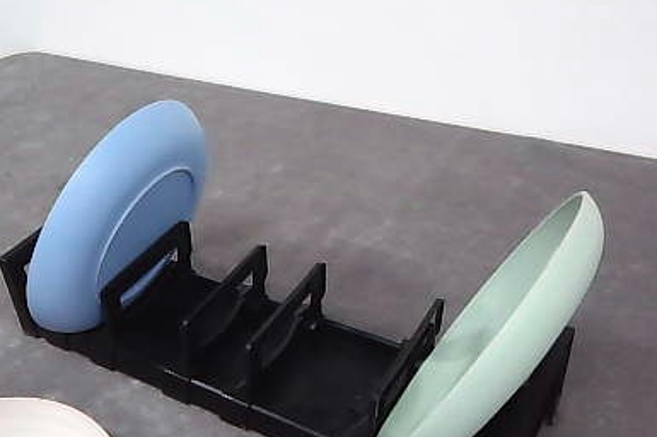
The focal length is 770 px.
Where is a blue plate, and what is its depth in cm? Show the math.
Location: (139, 185)
Endpoints: (31, 310), (197, 120)
Apparent span = sqrt((197 - 31)**2 + (310 - 120)**2) = 252 px
Actual span ~ 18.5 cm
Distance from the camera = focal length * actual span / apparent span = 770 * 18.5 / 252 = 56.5 cm
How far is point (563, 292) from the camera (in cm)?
37.2
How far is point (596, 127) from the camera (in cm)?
78.0
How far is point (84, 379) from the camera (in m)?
0.606
